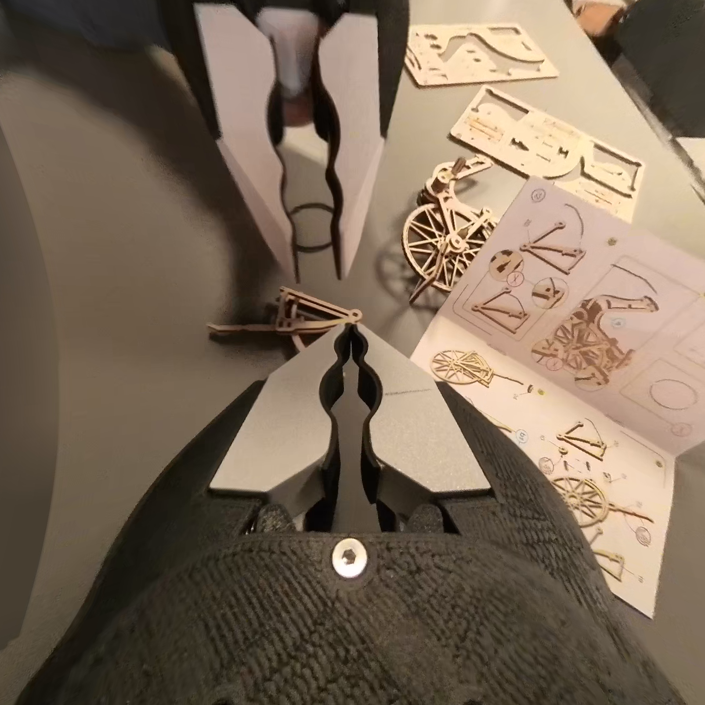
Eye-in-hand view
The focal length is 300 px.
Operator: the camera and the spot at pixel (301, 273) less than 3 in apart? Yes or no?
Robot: No.
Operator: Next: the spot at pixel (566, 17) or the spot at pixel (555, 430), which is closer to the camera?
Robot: The spot at pixel (555, 430).
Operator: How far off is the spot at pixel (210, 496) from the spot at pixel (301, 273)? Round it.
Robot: 6 in.
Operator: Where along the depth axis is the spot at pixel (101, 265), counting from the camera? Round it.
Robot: 7 in.
